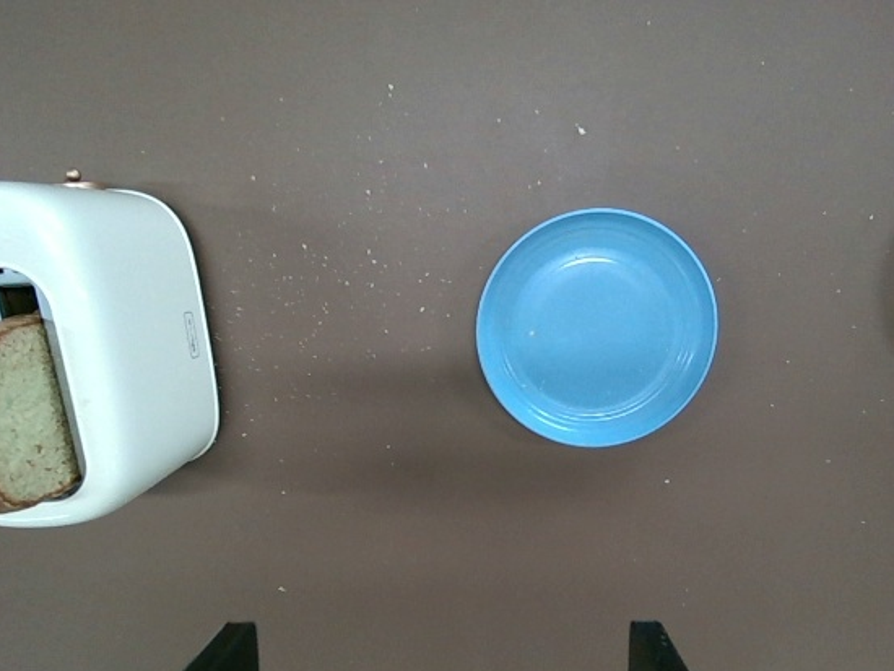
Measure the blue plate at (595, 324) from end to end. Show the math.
True size ~ 19.7 cm
Opposite edges: (477, 328), (717, 328)
Size in the image = 717 - 477 = 240 px
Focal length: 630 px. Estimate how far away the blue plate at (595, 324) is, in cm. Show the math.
Depth = focal length * true size / size in the image = 630 * 19.7 / 240 = 51.7 cm
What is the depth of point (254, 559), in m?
0.599
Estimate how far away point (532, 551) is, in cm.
59.5
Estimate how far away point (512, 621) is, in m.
0.614
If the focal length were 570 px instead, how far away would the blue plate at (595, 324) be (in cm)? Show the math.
Depth = focal length * true size / size in the image = 570 * 19.7 / 240 = 46.8 cm
